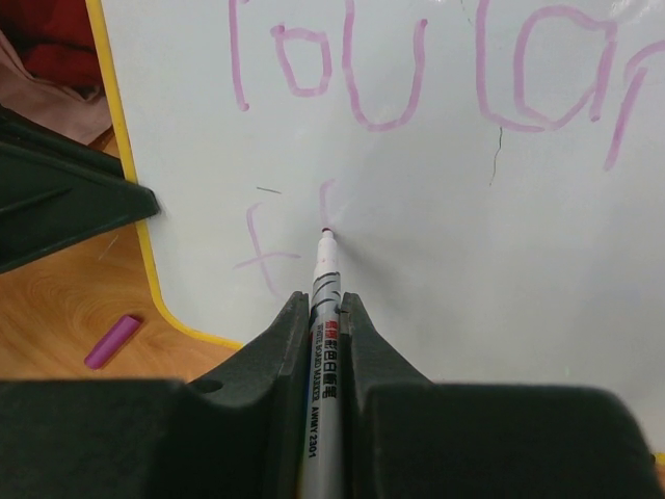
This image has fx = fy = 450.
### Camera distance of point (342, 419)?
9.1 cm

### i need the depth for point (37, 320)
32.0 cm

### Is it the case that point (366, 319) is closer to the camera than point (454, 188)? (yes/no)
Yes

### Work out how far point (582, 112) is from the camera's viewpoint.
14.1 cm

